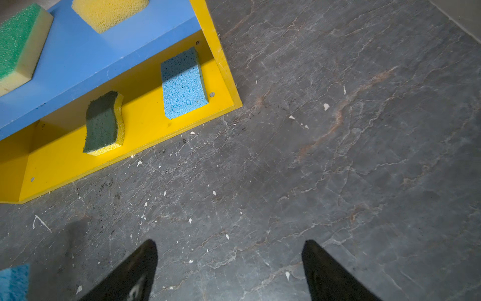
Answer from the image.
the move, not forward, that aims the claw at the wavy sponge at (102, 14)?
Options: 136 millimeters to the left, 129 millimeters down | 136 millimeters to the right, 129 millimeters down | 136 millimeters to the left, 129 millimeters up | 136 millimeters to the right, 129 millimeters up
136 millimeters to the left, 129 millimeters up
Must the jaws be moved left so they line up with the light blue sponge at (183, 79)?
Options: No | Yes
Yes
Estimate how far from the lens the light blue sponge at (183, 79) is.
Options: 470 millimeters | 122 millimeters | 300 millimeters | 191 millimeters
300 millimeters
